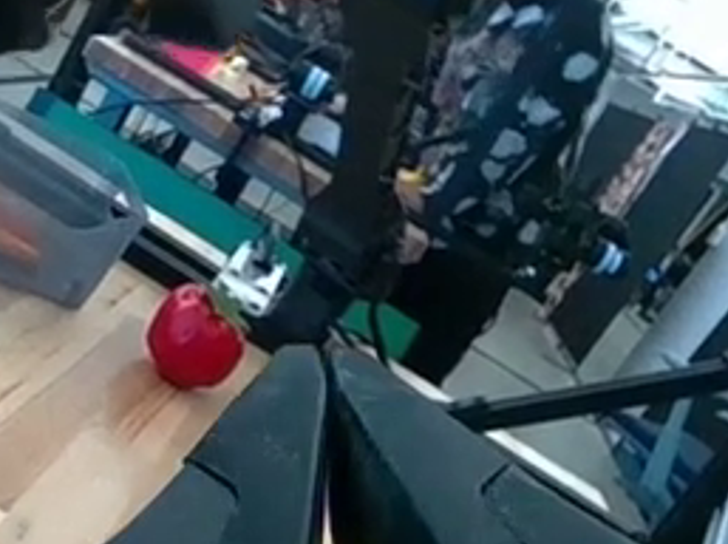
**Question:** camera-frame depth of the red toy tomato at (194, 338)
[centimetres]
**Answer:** About 61.1 centimetres

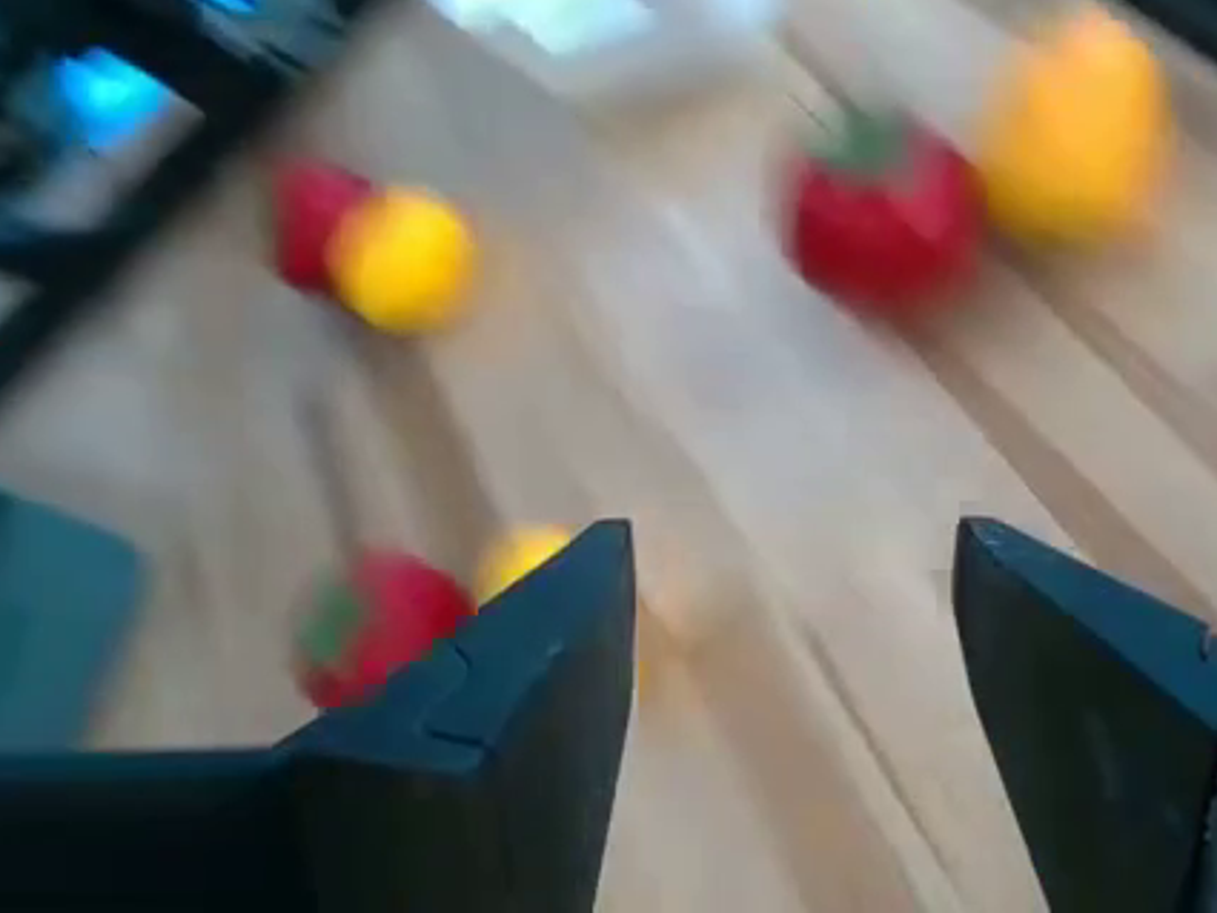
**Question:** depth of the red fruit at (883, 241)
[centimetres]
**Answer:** About 29.1 centimetres

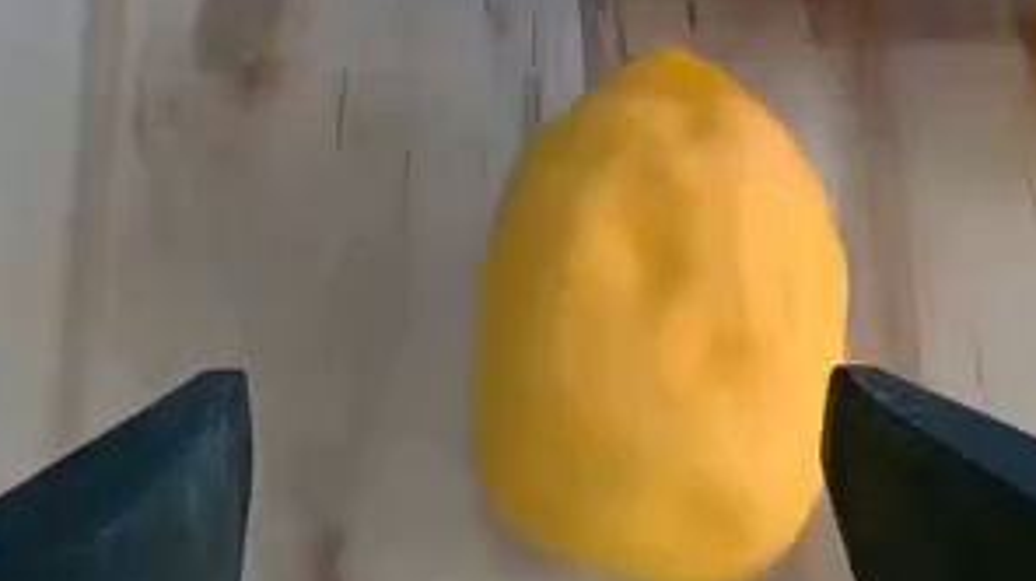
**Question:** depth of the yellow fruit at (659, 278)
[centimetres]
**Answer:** About 14.5 centimetres

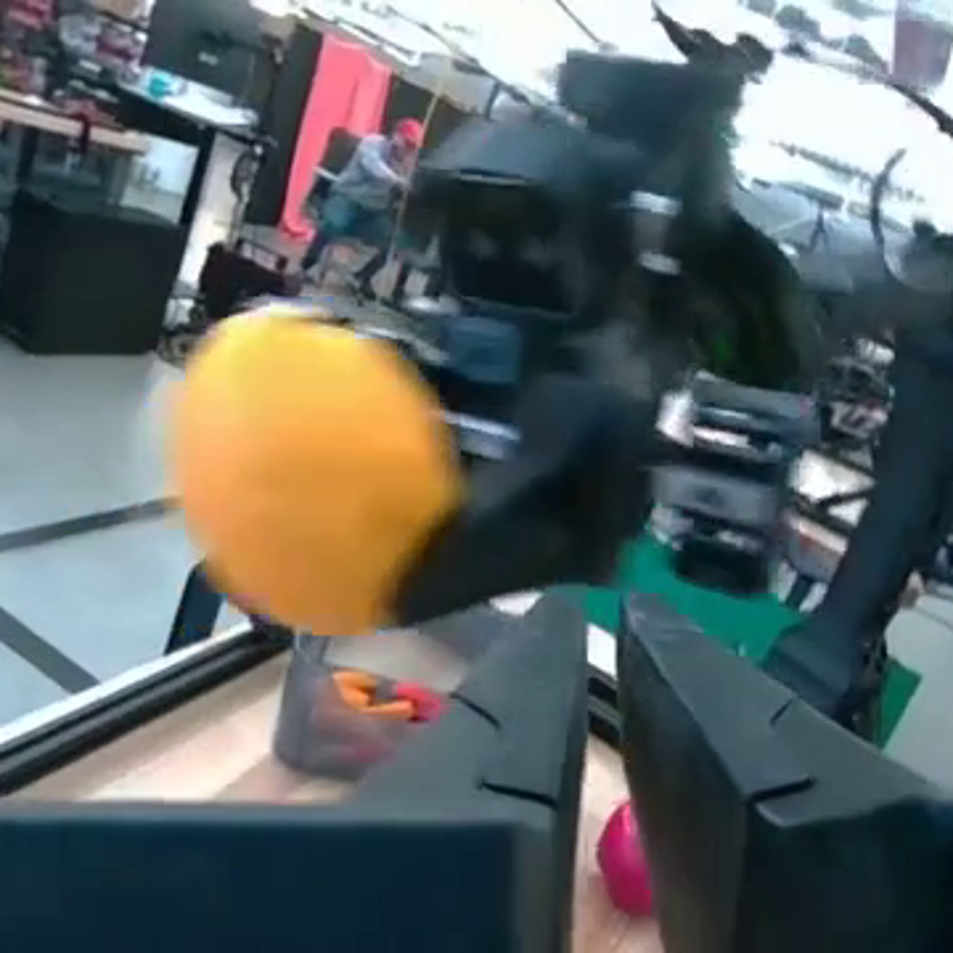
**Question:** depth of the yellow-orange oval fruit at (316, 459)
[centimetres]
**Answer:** About 17.2 centimetres

